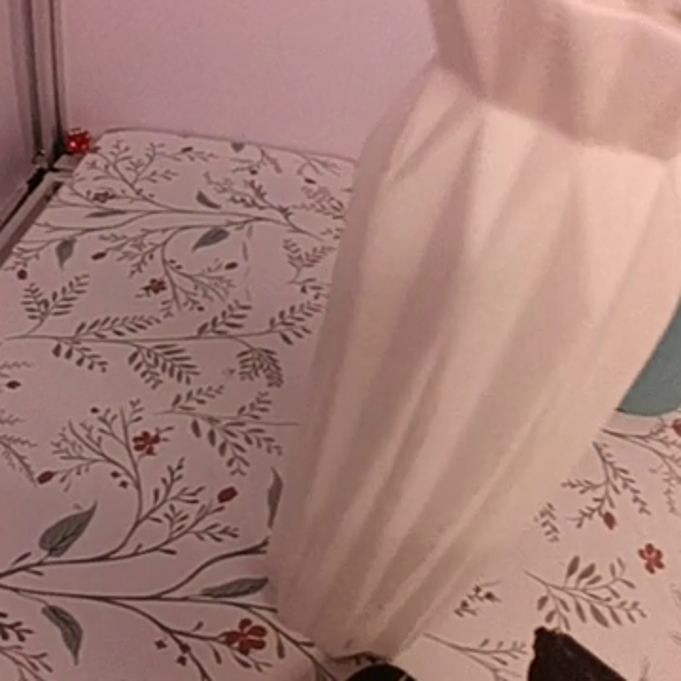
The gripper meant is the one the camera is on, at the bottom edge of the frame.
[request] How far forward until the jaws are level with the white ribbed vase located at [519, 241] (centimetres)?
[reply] approx. 3.8 cm
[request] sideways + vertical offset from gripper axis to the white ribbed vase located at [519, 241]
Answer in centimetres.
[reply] right 4.3 cm, up 6.0 cm
